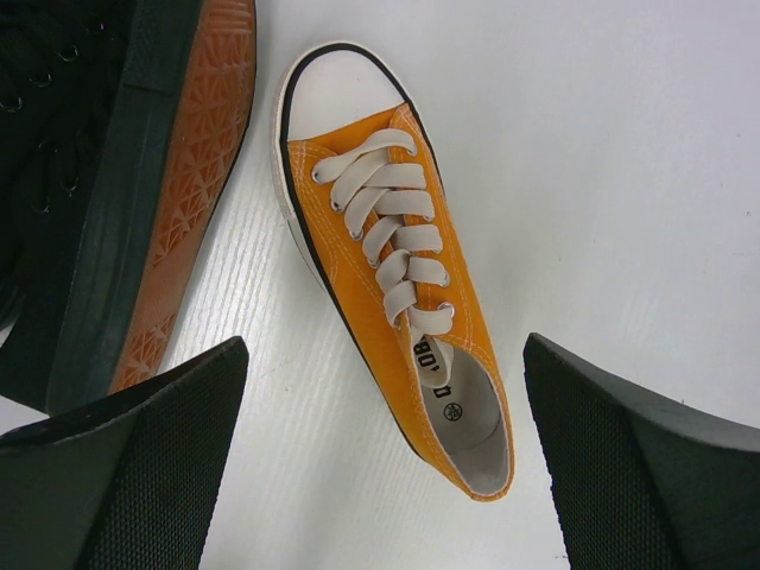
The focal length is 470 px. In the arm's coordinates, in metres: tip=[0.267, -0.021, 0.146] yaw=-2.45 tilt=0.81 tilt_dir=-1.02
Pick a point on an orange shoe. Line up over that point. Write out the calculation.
Orange shoe: at (358, 178)
Going straight down, the gripper lands at: (356, 308)
Error right in the picture: about 0.000 m
Error up in the picture: about 0.065 m
Picture right, in the arm's axes = (cos(yaw), sin(yaw)) = (cos(-2.45), sin(-2.45)) = (-0.770, -0.638)
Picture up, in the arm's axes = (-sin(yaw), cos(yaw)) = (0.638, -0.770)
Move = error right * picture right + error up * picture up = 0.000 * (-0.770, -0.638) + 0.065 * (0.638, -0.770) = (0.041, -0.050) m
New position = tip + move = (0.267, -0.021) + (0.041, -0.050) = (0.308, -0.071) m
Distance to move = sqrt(0.041^2 + (-0.050)^2) = 0.065 m
Lined up to begin with (within 0.02 m)? 0.065 >= 0.02, so no
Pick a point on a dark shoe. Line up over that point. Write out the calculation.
Dark shoe: at (120, 149)
Going straight down, the gripper lands at: (356, 308)
Error right in the picture: about -0.095 m
Error up in the picture: about 0.069 m
Picture right, in the arm's axes = (cos(yaw), sin(yaw)) = (cos(-2.45), sin(-2.45)) = (-0.770, -0.638)
Picture up, in the arm's axes = (-sin(yaw), cos(yaw)) = (0.638, -0.770)
Move = error right * picture right + error up * picture up = -0.095 * (-0.770, -0.638) + 0.069 * (0.638, -0.770) = (0.117, 0.007) m
New position = tip + move = (0.267, -0.021) + (0.117, 0.007) = (0.384, -0.014) m
Distance to move = sqrt(0.117^2 + 0.007^2) = 0.117 m
Lined up to begin with (within 0.02 m)? 0.117 >= 0.02, so no
